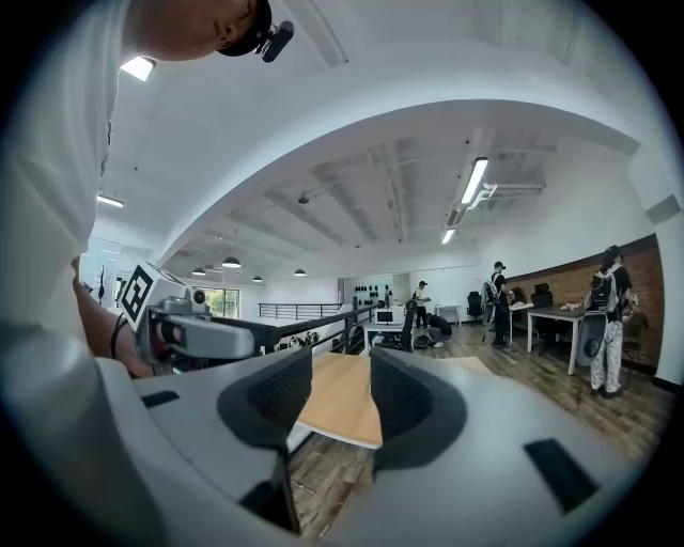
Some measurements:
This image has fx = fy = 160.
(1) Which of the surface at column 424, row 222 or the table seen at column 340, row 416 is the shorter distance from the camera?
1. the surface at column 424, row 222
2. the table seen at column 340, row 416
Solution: 2
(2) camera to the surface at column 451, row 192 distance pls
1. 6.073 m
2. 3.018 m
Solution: 2
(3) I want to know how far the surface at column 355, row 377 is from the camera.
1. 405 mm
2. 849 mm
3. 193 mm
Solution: 2
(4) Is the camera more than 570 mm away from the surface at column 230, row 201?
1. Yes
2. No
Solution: 1
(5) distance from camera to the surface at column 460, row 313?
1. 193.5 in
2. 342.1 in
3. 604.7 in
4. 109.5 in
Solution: 1
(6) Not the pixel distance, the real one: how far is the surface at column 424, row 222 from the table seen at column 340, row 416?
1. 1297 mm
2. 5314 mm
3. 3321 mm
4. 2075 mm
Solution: 2
